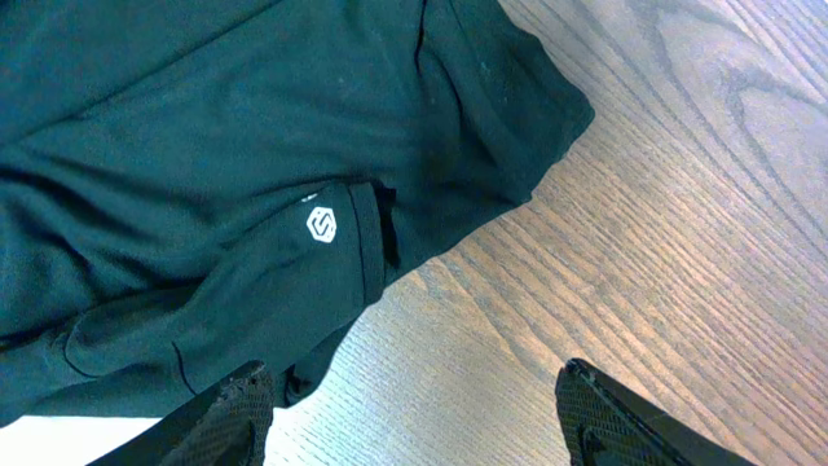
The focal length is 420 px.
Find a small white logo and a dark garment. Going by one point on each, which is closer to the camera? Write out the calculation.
Small white logo: pixel (320, 220), depth ≈ 22.8 cm
Dark garment: pixel (220, 124), depth ≈ 25.1 cm
Depths: 22.8 < 25.1
Closer: small white logo
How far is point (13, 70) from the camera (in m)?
0.233
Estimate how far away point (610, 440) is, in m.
0.075
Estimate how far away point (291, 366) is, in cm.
24.3
